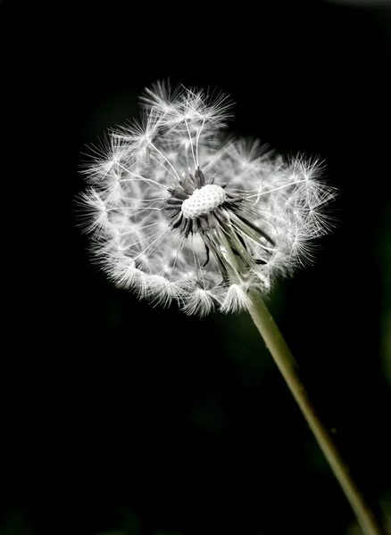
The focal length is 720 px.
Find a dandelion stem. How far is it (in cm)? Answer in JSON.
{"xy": [310, 413], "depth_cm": 13.2}
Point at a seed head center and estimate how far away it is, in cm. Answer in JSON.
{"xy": [203, 201], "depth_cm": 12.7}
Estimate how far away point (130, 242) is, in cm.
15.9
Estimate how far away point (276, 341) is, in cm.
12.9
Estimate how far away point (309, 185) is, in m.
0.149
